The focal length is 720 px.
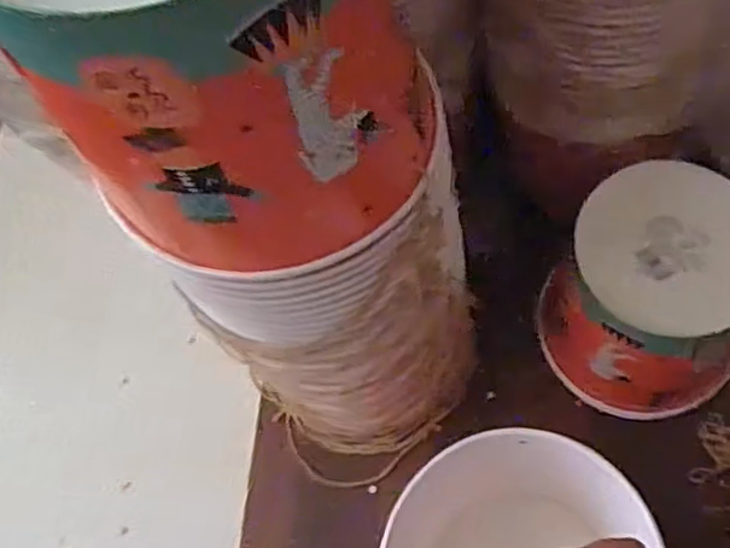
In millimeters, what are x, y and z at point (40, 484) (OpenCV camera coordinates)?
(-231, 157, 590)

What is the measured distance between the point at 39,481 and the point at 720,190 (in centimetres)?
53.8

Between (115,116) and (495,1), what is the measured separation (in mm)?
299

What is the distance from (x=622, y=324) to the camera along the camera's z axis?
0.425 metres

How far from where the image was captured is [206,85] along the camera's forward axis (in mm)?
240

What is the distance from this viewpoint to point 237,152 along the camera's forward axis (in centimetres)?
26.4

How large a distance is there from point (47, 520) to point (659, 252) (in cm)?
48.4

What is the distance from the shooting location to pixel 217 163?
26.8 cm

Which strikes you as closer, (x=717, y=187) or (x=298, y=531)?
(x=717, y=187)

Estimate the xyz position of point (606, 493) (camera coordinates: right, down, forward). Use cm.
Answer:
(14.2, 12.8, 39.8)

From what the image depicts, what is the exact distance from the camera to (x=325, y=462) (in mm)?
568

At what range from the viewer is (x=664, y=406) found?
19.94 inches

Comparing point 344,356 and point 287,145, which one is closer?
point 287,145

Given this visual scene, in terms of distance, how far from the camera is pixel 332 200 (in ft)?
0.968

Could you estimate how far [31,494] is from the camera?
589 mm

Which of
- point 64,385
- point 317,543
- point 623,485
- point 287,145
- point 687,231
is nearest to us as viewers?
point 287,145

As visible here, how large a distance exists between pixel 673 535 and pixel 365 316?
313 millimetres

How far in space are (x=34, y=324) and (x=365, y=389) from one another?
11.90 inches

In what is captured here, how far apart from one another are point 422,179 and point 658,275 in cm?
20.3

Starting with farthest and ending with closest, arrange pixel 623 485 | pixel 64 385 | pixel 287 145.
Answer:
1. pixel 64 385
2. pixel 623 485
3. pixel 287 145

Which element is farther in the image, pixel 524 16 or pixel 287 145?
pixel 524 16

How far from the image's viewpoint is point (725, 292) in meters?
0.425

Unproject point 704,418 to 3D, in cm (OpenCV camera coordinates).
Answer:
(26.6, 11.3, 51.8)
